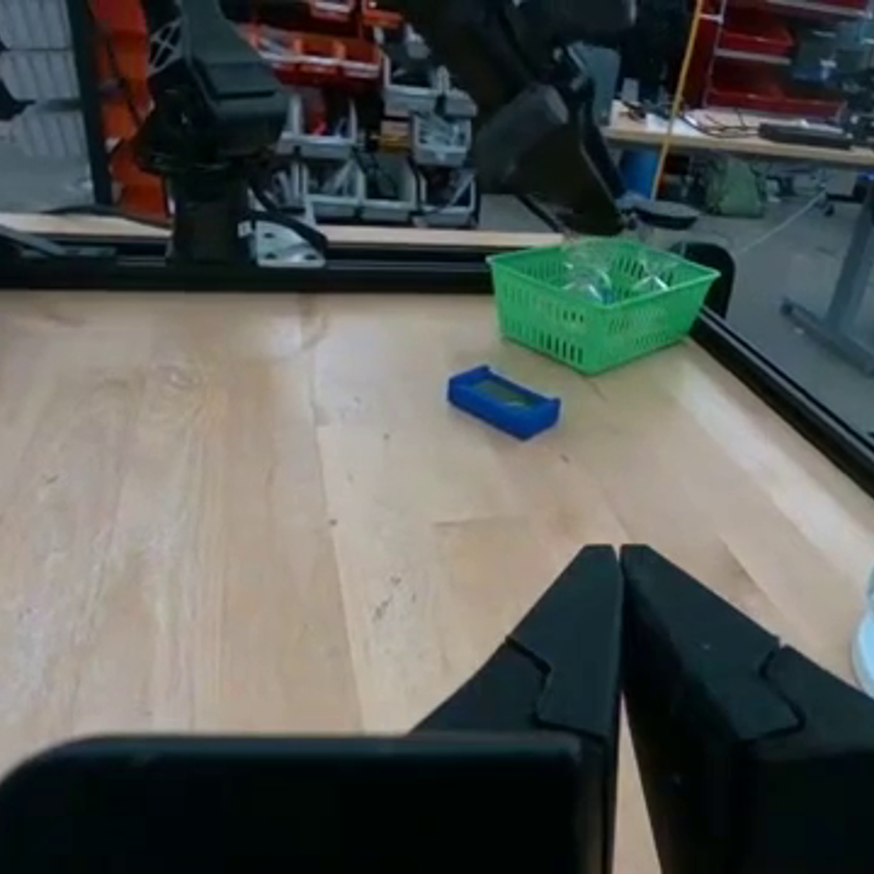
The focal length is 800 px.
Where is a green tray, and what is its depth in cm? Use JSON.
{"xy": [596, 336], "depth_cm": 53.4}
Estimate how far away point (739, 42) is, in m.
3.879
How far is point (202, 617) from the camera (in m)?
0.310
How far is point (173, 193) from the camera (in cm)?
56.8
